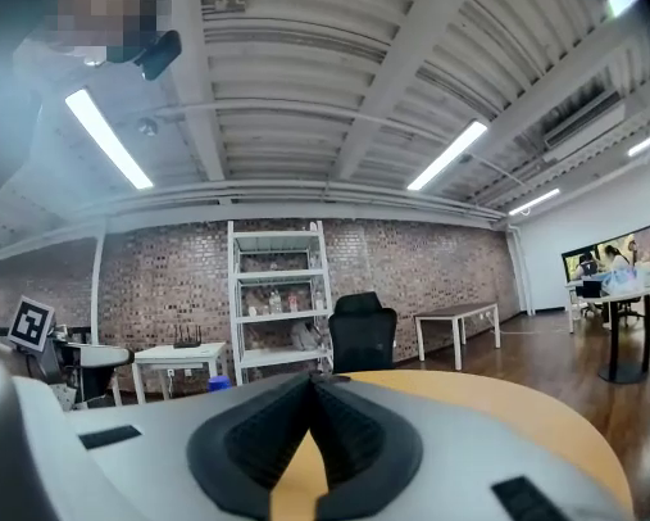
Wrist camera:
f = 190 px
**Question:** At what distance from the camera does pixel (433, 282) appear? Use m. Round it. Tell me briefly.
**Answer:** Depth: 3.1 metres.

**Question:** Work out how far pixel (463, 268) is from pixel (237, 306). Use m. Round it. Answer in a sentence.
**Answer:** It's about 4.0 metres.

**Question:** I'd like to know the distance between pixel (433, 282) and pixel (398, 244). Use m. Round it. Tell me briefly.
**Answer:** About 0.9 metres, straight-line.

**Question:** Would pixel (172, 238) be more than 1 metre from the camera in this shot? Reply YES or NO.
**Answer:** YES

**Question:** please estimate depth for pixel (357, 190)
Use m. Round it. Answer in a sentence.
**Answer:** I'd say 2.6 metres.

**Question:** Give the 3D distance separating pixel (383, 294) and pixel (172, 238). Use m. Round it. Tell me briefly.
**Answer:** 3.2 metres or so.

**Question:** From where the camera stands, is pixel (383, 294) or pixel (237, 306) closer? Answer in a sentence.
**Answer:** Pixel (237, 306) is nearer the lens.

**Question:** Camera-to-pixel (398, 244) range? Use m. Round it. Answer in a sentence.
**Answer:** Pixel (398, 244) sits about 3.1 metres away.

